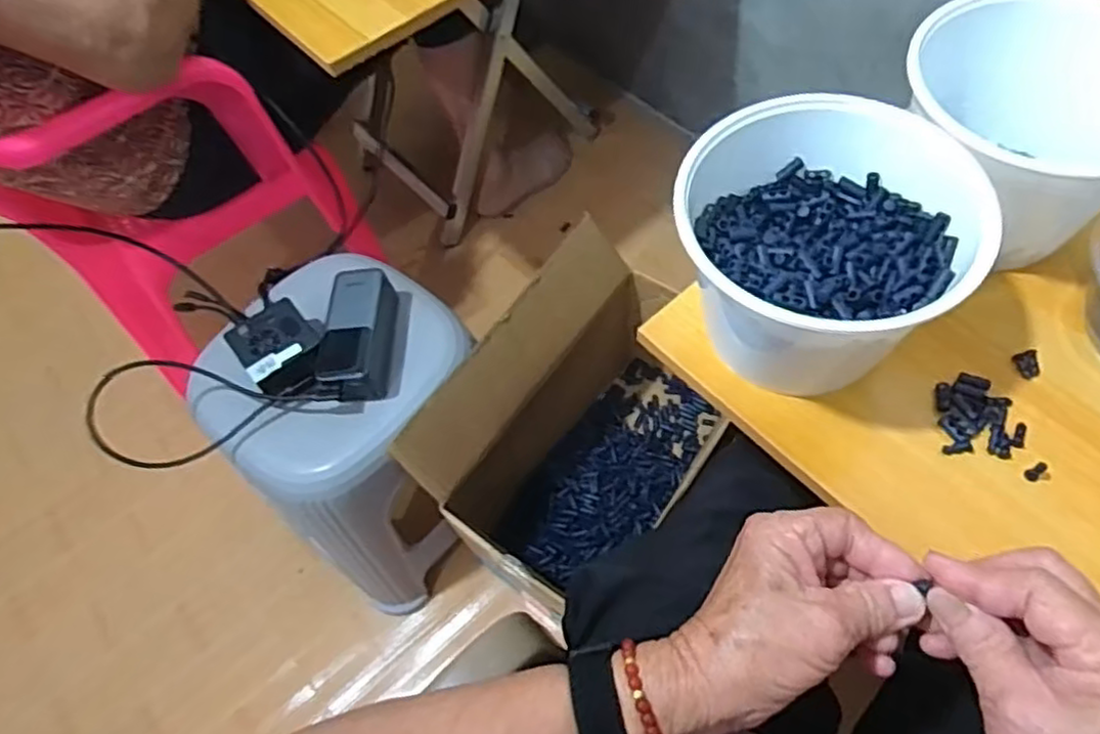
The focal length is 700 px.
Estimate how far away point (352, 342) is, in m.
0.686
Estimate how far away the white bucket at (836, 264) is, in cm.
42.9
